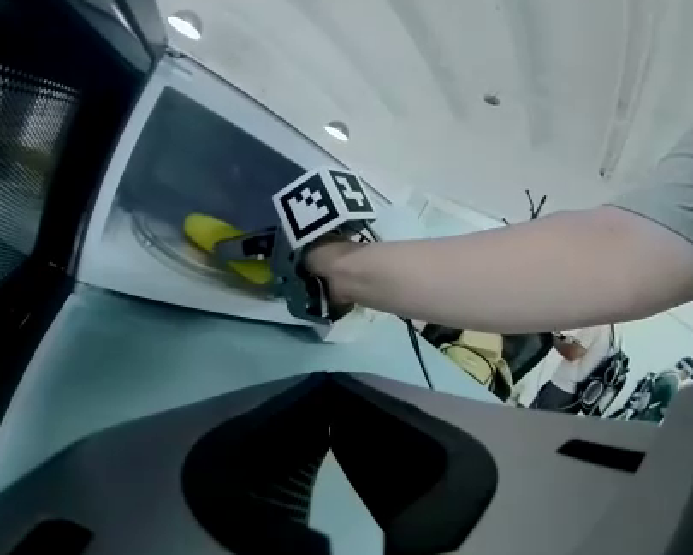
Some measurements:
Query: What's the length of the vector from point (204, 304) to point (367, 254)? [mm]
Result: roughly 204 mm
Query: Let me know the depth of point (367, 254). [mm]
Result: roughly 238 mm
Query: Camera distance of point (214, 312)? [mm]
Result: roughly 316 mm
